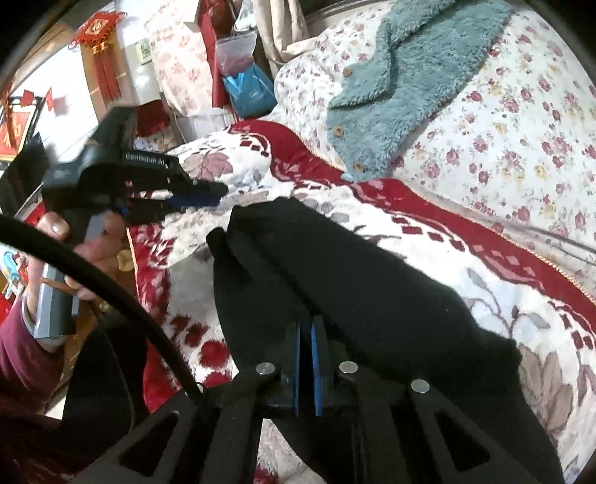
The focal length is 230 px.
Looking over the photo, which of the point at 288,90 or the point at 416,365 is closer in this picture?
the point at 416,365

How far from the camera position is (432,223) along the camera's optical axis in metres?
0.264

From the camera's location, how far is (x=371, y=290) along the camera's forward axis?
0.171 meters

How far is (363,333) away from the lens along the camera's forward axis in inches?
5.66

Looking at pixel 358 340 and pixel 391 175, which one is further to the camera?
pixel 391 175

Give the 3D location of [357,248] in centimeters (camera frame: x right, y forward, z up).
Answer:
(5.4, 21.0, 1.3)

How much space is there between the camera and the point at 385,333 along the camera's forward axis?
0.142 m

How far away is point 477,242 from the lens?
226 mm

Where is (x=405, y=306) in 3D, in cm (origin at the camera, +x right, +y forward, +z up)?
(7.9, 15.6, -3.3)

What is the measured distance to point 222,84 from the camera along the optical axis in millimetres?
772

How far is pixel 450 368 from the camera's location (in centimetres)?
11.4

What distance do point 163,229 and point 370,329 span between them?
0.344 meters

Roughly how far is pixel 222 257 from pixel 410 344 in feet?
0.634

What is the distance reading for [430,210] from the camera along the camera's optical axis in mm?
293

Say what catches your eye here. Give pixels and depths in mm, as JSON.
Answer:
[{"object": "black pants", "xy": [335, 283], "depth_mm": 179}]

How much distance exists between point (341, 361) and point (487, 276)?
0.687ft

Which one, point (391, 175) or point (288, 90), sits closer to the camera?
point (391, 175)

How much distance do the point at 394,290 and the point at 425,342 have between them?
5.0 cm
